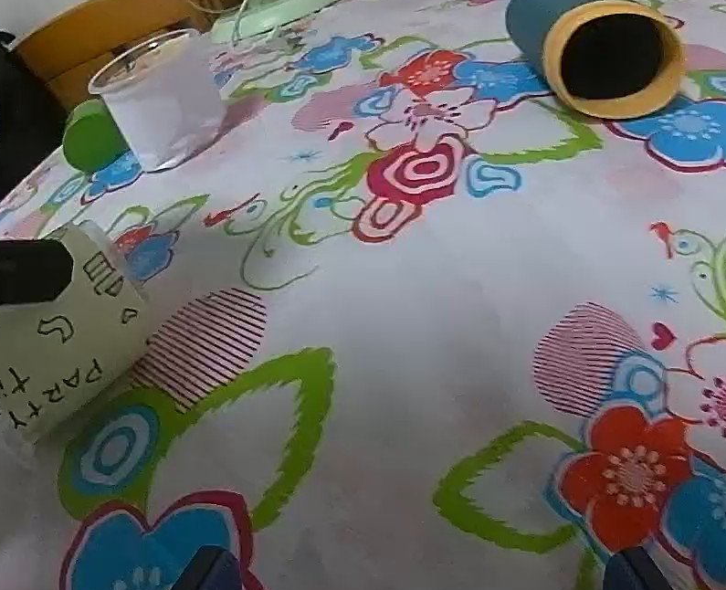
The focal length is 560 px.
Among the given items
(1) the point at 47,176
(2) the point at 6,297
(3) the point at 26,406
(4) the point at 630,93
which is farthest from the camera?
(1) the point at 47,176

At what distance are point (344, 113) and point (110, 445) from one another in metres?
0.22

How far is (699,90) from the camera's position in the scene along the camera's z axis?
24.8cm

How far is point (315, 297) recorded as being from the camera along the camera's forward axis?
204 mm

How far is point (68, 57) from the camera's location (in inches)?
36.47

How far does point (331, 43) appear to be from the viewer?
0.45 meters

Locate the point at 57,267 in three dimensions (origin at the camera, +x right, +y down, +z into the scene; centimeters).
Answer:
(-9.4, -1.3, 15.6)

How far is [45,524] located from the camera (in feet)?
0.55

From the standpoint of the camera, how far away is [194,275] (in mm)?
244

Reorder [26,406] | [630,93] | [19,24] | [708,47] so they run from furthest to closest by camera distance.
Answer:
[19,24]
[708,47]
[630,93]
[26,406]

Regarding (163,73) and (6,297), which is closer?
(6,297)

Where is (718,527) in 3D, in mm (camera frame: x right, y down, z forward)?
(82, 51, 103)

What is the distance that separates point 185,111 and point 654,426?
31.3 cm

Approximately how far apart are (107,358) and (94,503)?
0.165 feet

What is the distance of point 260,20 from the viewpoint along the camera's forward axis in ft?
1.92

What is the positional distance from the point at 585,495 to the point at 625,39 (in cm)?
23.8

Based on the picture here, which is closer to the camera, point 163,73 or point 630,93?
point 630,93

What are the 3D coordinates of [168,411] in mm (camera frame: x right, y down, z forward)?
(-69, 38, 187)

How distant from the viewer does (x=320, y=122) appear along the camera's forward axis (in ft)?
1.06

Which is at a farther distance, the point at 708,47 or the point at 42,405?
the point at 708,47

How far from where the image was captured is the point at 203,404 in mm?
184

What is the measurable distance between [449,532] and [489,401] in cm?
4.0

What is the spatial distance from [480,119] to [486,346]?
150 millimetres
